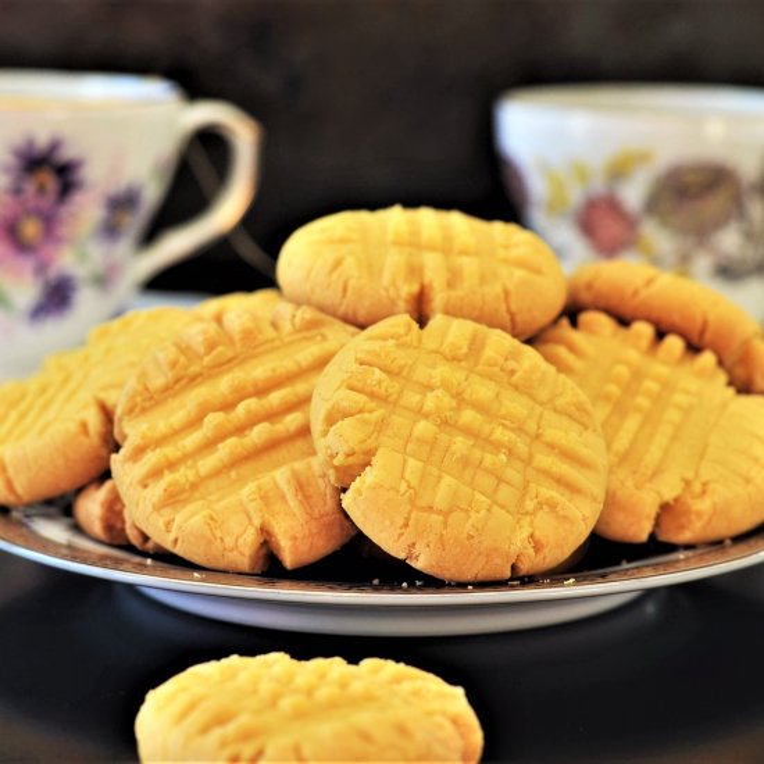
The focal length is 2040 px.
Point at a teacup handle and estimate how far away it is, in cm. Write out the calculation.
Pixel: (225, 195)
Edge pixels: (139, 285), (243, 113)
Span in pixels = sqrt((243 - 139)^2 + (285 - 113)^2) = 201 px
Actual span: about 4.9 cm
Depth = focal length * actual span / span in pixels = 2040 * 4.9 / 201 = 49.7 cm
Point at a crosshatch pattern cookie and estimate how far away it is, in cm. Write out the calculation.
Pixel: (459, 449)
Edge pixels: (325, 368), (589, 529)
Span in pixels = sqrt((589 - 325)^2 + (529 - 368)^2) = 309 px
Actual span: about 5.2 cm
Depth = focal length * actual span / span in pixels = 2040 * 5.2 / 309 = 34.3 cm
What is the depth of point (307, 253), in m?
0.367
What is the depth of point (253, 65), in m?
0.559
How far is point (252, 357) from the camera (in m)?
0.360
